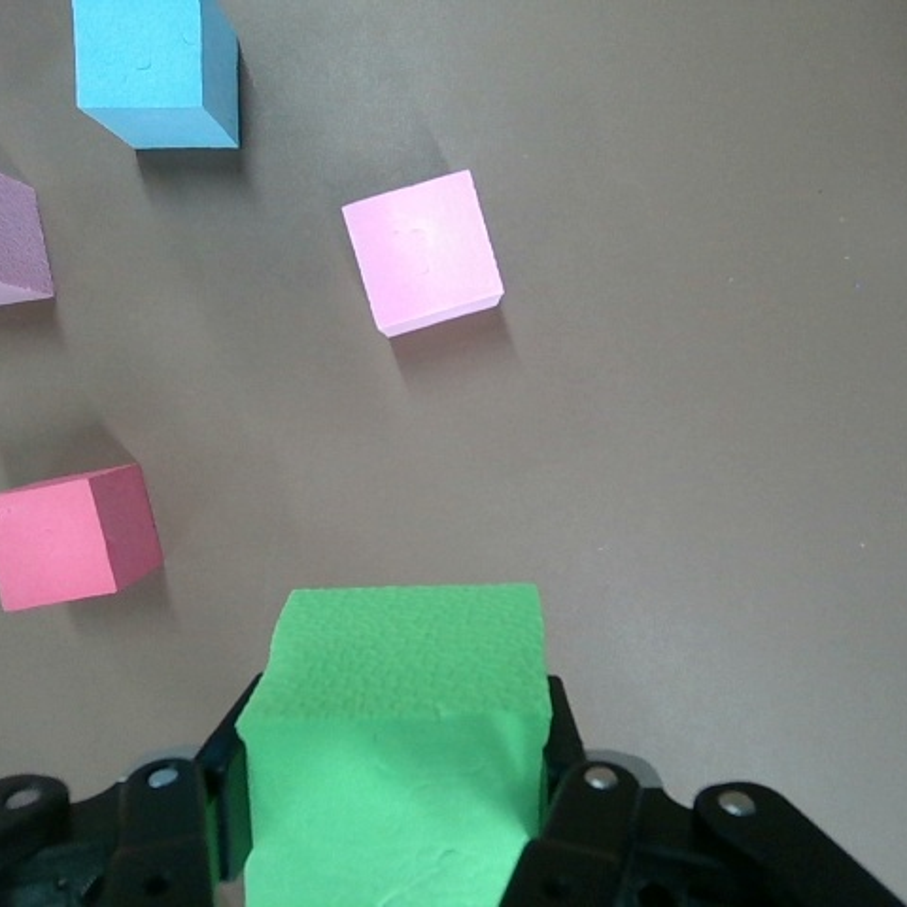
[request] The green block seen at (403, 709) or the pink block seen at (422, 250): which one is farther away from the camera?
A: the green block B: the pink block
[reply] B
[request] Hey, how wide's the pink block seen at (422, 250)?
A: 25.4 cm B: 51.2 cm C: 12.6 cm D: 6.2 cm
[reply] D
